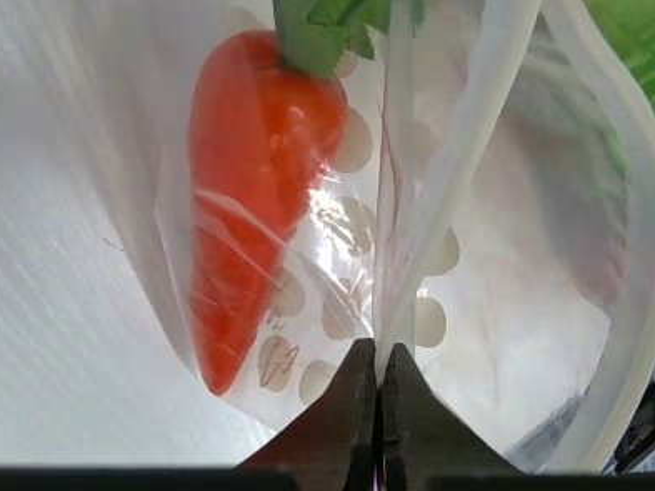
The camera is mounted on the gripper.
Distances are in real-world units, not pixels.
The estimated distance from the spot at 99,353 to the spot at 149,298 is 1.1 inches.
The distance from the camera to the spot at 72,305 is 9.6 inches.
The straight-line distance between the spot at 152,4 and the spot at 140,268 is 3.7 inches.
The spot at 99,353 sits 10.1 inches from the camera.
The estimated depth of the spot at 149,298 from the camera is 10.1 inches.
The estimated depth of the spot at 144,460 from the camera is 11.1 inches.
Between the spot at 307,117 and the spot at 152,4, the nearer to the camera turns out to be the spot at 307,117.
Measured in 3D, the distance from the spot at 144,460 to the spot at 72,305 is 3.2 inches.
